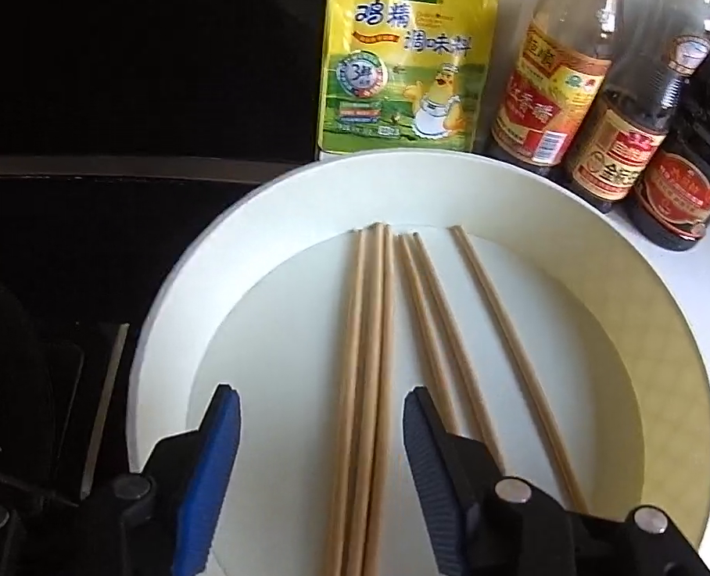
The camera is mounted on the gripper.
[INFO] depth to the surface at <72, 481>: 8.4 in
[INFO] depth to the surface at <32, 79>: 10.5 in
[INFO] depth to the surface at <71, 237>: 11.8 in
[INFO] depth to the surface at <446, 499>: 3.2 in
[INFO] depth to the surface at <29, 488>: 6.4 in
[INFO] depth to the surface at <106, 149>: 12.9 in
